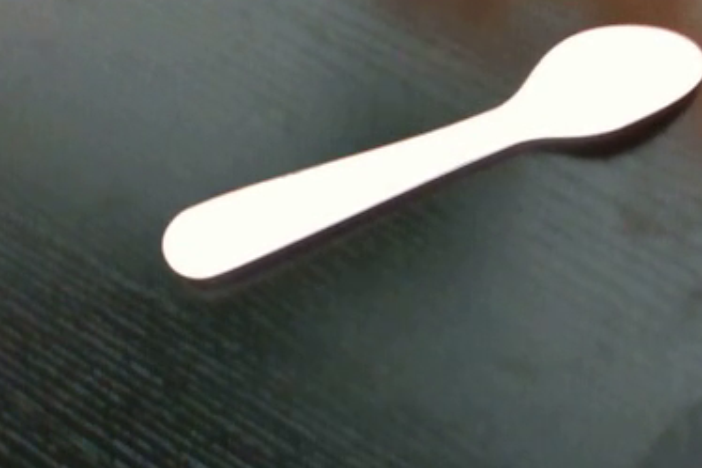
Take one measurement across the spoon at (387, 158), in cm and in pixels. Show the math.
Physical size ≈ 16.3 cm
Edge pixels: (164, 240), (697, 47)
Size in pixels = √((697 − 164)² + (240 − 47)²) = 567 px
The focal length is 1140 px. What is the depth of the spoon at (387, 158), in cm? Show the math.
Depth = focal length × physical size / size in pixels = 1140 × 16.3 / 567 = 32.8 cm
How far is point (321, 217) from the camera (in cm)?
31.5
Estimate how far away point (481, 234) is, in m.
0.309
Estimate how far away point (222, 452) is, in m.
0.285
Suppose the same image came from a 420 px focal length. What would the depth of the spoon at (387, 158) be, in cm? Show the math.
Depth = focal length × physical size / size in pixels = 420 × 16.3 / 567 = 12.1 cm
